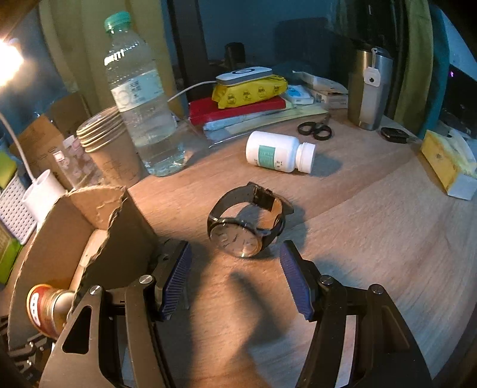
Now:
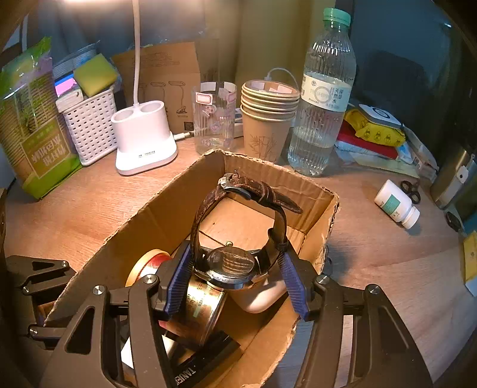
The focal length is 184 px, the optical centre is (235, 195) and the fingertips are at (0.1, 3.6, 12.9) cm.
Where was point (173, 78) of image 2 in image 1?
[48, 146]
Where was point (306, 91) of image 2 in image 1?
[117, 103]
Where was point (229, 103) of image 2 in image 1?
[75, 149]
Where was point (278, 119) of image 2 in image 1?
[106, 141]
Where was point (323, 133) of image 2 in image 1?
[150, 130]
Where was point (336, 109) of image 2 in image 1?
[143, 101]
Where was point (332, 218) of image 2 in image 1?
[114, 215]
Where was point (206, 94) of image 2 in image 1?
[58, 152]
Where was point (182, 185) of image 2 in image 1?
[48, 233]
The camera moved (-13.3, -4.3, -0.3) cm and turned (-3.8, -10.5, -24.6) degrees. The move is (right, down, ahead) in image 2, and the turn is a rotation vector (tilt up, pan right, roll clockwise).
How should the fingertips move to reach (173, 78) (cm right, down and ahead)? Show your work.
Match in image 1: (48, 146)
Lens distortion: too large to triangulate
Depth ≈ 23.5 cm
Right of the camera ≈ -9.9 cm
Down from the camera ≈ -18.4 cm
Offset = (right, down, depth) − fingertips = (-9.9, -18.4, 23.5) − (0.1, 3.6, 12.9) = (-10.0, -22.0, 10.6) cm
Between the fingers? no
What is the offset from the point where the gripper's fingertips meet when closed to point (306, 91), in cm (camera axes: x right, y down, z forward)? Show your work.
Match in image 1: (117, 103)
Lens distortion: too large to triangulate
Depth ≈ 17.9 cm
Right of the camera ≈ 8.2 cm
Down from the camera ≈ -12.1 cm
Offset = (right, down, depth) − fingertips = (8.2, -12.1, 17.9) − (0.1, 3.6, 12.9) = (8.1, -15.7, 5.0) cm
Between the fingers? no
